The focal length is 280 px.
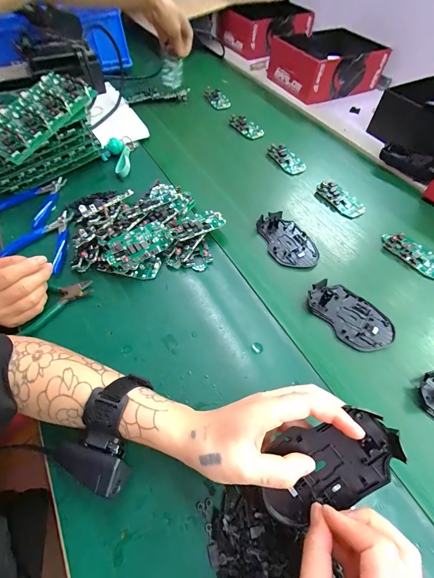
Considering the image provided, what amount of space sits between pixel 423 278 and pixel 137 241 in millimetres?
425

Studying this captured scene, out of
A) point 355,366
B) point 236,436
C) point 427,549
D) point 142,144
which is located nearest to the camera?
point 236,436

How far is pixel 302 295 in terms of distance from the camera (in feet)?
1.291

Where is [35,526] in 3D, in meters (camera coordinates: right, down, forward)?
(-0.249, 0.327, 0.379)

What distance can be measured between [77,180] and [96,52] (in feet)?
1.265

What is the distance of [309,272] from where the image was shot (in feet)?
1.361

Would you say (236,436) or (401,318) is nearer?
(236,436)

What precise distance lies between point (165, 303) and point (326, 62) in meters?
0.668

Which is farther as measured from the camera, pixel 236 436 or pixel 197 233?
pixel 197 233

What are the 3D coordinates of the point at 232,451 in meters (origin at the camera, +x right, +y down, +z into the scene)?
(0.012, 0.128, 0.217)

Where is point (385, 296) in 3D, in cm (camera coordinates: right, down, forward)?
(23.9, 1.1, 39.1)

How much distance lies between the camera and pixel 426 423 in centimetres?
30.7

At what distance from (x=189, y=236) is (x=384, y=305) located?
291mm

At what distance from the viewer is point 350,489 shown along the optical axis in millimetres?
227

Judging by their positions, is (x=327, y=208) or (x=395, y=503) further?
(x=327, y=208)

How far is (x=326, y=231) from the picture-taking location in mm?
462

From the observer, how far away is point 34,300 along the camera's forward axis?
0.349 meters

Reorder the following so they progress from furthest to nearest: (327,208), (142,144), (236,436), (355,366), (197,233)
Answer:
1. (142,144)
2. (327,208)
3. (197,233)
4. (355,366)
5. (236,436)

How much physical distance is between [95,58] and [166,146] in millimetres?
274

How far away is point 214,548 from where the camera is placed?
24.6cm

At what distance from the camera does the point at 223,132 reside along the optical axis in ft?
2.146

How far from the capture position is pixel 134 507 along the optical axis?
26.6 cm

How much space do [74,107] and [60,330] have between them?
0.385 meters
